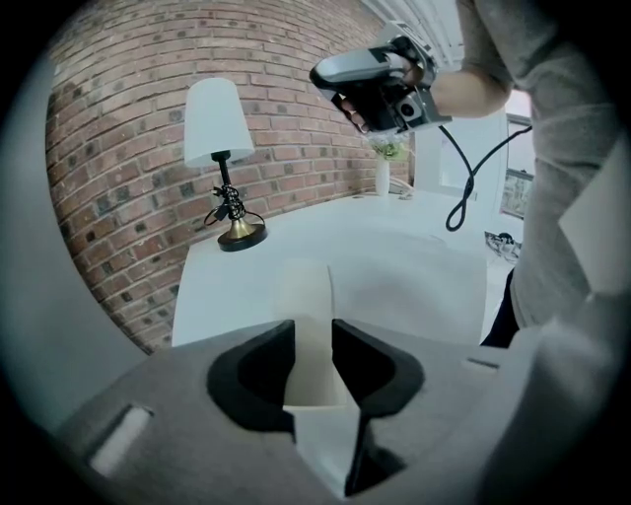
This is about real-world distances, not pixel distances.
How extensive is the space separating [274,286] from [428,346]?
0.635 ft

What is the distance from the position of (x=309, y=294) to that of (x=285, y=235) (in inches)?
8.74

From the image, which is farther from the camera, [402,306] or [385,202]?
[385,202]

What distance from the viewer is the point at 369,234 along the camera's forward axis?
32.1cm

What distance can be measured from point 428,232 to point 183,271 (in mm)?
562

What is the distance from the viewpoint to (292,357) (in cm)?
9.2

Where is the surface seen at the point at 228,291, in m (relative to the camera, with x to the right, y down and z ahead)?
(-0.133, 0.062, 0.202)

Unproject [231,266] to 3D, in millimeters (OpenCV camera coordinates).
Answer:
(-165, 31, 265)

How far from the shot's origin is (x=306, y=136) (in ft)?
1.741

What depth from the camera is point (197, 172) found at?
0.352m

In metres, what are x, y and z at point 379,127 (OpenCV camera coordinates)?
(0.084, -0.164, 0.156)

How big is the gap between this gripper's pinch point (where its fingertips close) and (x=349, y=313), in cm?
5.2

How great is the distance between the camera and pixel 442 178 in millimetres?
1106

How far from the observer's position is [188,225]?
15.18 inches

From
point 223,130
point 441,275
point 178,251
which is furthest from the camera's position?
point 178,251

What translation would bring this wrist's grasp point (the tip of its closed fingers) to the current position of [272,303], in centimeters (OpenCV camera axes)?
(-6.2, 1.2, 6.6)

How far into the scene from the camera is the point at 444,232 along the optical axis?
288mm

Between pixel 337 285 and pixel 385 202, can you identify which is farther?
pixel 385 202

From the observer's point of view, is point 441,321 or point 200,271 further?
point 200,271

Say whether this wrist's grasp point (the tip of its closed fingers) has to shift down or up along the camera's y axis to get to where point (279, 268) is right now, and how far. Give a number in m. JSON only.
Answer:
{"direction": "up", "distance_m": 0.023}

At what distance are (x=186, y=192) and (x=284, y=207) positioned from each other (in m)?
0.354

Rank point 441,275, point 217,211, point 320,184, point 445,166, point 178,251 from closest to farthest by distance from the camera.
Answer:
point 441,275 < point 217,211 < point 178,251 < point 320,184 < point 445,166

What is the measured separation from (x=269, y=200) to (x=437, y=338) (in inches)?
23.23

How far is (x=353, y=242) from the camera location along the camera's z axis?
296mm

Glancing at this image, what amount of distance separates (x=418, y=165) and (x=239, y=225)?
1.680 metres

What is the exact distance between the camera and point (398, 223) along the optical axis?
0.363 metres

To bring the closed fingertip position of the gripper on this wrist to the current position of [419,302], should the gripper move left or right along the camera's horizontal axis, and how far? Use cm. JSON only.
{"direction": "right", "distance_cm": 11.1}
